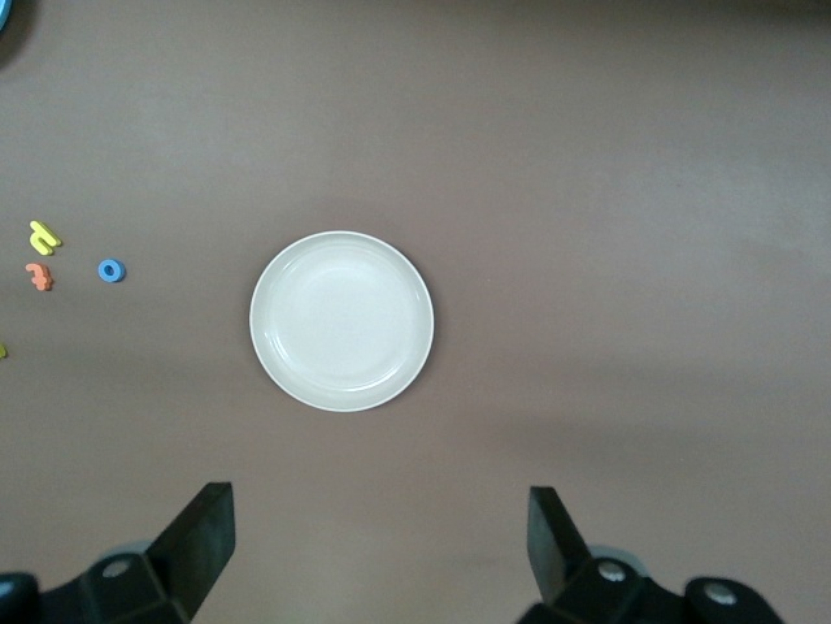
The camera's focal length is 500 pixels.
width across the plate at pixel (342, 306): 199 mm.
